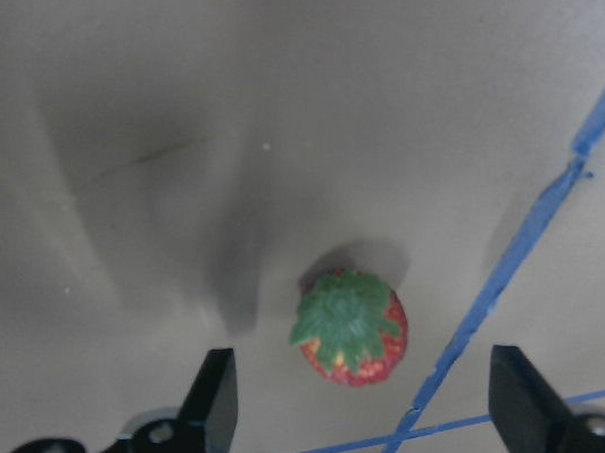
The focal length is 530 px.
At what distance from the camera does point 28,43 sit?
0.09 m

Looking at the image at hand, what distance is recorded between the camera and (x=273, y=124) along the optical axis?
11.0cm

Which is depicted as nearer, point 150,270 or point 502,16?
point 502,16

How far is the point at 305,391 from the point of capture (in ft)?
0.65

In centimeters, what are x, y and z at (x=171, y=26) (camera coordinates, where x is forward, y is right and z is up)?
(9.1, -2.2, 3.4)

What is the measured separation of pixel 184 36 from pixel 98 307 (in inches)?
2.98

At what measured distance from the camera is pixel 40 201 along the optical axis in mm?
110

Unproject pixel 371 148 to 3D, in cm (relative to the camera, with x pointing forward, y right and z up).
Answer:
(12.0, 1.6, 1.8)

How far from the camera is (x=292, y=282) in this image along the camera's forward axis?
0.15m

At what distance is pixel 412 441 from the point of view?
267mm

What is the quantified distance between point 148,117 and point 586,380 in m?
0.26

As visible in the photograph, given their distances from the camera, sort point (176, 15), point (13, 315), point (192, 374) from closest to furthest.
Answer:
point (176, 15) < point (13, 315) < point (192, 374)

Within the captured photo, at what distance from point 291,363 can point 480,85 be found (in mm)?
110

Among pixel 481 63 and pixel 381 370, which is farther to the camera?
pixel 381 370

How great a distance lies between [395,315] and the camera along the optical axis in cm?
14.0

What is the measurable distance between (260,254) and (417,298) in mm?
61

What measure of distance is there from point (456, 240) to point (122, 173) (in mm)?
94

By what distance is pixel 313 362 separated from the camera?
0.14m

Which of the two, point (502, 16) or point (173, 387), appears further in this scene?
point (173, 387)

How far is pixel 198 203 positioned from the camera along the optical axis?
0.12 m

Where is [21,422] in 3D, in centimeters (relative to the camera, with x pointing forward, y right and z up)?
(16.6, -8.7, -6.1)

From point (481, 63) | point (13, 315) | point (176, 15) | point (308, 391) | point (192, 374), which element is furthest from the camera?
point (308, 391)

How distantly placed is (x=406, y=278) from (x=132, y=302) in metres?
0.08
